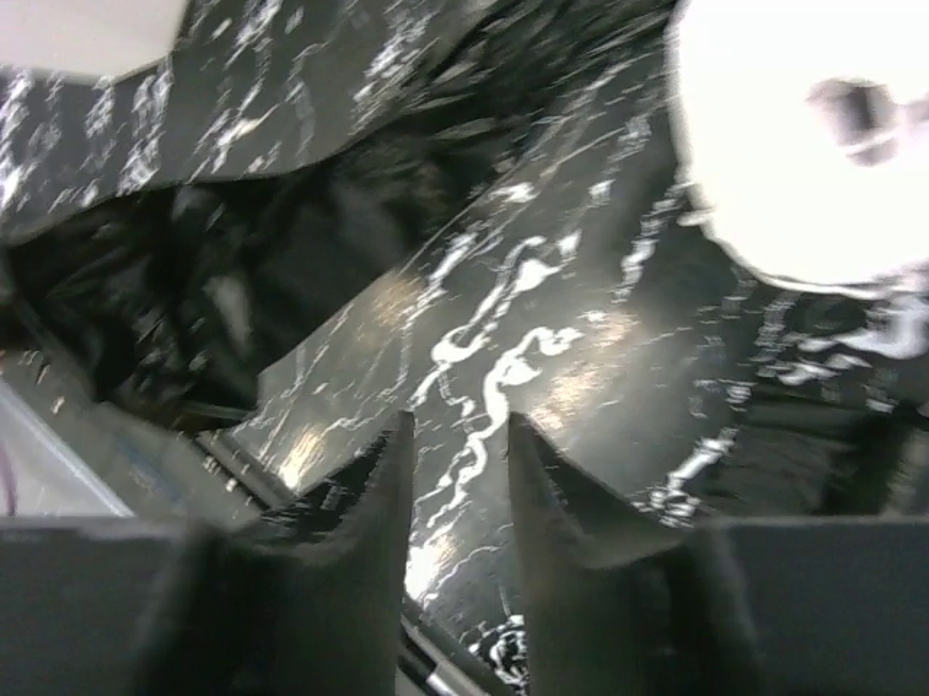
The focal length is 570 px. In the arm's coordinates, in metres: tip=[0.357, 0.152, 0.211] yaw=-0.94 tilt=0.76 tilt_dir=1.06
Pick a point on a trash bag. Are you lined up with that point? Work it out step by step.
Trash bag: at (172, 290)
Going straight down, the gripper lands at: (595, 323)
Error right in the image: about -0.141 m
Error up in the image: about 0.030 m
Image right, in the arm's axes = (cos(yaw), sin(yaw)) = (cos(-0.94), sin(-0.94)) = (0.590, -0.808)
Image up, in the arm's axes = (-sin(yaw), cos(yaw)) = (0.808, 0.590)
Move = error right * image right + error up * image up = -0.141 * (0.590, -0.808) + 0.030 * (0.808, 0.590) = (-0.059, 0.132) m
New position = tip + move = (0.357, 0.152) + (-0.059, 0.132) = (0.298, 0.284) m
Length of the move = sqrt((-0.059)^2 + 0.132^2) = 0.145 m
Lined up (within 0.02 m)? 0.145 >= 0.02, so no
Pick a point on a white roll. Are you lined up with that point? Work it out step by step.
White roll: at (801, 97)
Going straight down, the gripper lands at: (595, 323)
Error right in the image: about 0.085 m
Error up in the image: about 0.096 m
Image right, in the arm's axes = (cos(yaw), sin(yaw)) = (cos(-0.94), sin(-0.94)) = (0.590, -0.808)
Image up, in the arm's axes = (-sin(yaw), cos(yaw)) = (0.808, 0.590)
Move = error right * image right + error up * image up = 0.085 * (0.590, -0.808) + 0.096 * (0.808, 0.590) = (0.128, -0.012) m
New position = tip + move = (0.357, 0.152) + (0.128, -0.012) = (0.485, 0.140) m
Length of the move = sqrt(0.128^2 + (-0.012)^2) = 0.129 m
Lined up (within 0.02 m)? 0.129 >= 0.02, so no
